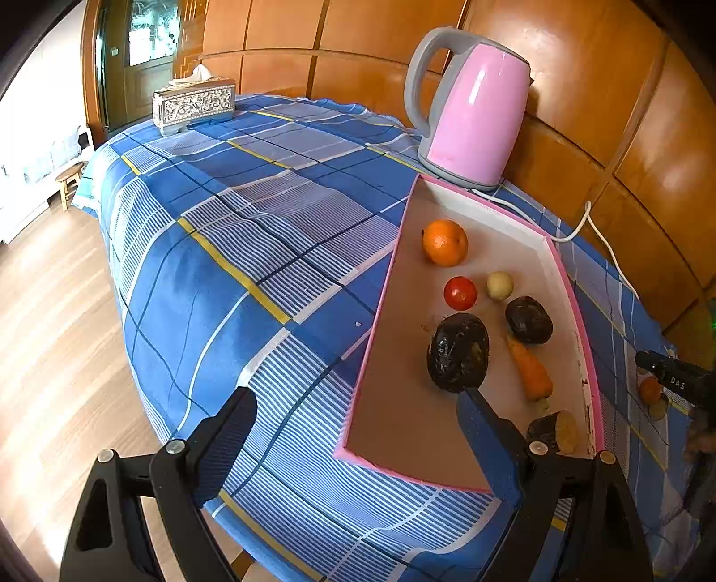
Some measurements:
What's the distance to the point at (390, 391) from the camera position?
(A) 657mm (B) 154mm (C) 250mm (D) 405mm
B

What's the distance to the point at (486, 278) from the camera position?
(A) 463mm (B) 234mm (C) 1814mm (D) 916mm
B

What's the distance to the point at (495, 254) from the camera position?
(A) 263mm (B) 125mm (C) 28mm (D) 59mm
A

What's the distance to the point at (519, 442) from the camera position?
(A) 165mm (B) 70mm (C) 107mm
B

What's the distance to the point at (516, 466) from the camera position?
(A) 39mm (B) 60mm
B

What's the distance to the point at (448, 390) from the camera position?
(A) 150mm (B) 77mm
A

